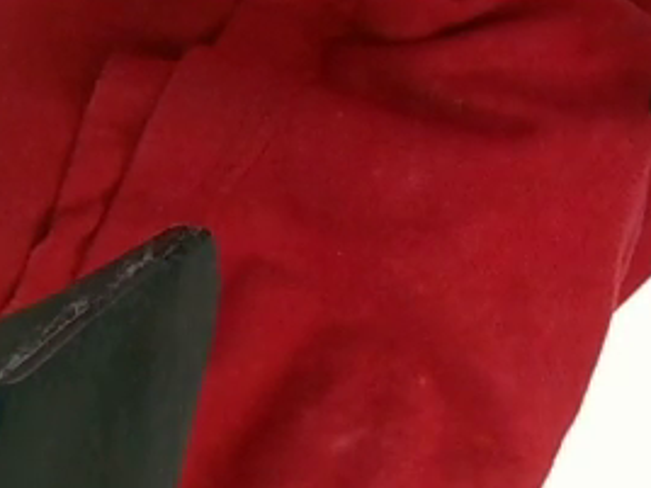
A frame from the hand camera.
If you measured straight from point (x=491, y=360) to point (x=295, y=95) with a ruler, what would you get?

83 mm.

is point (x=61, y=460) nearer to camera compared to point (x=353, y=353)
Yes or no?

Yes.

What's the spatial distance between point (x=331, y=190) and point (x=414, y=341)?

48 mm.

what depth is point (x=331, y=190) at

218 mm.

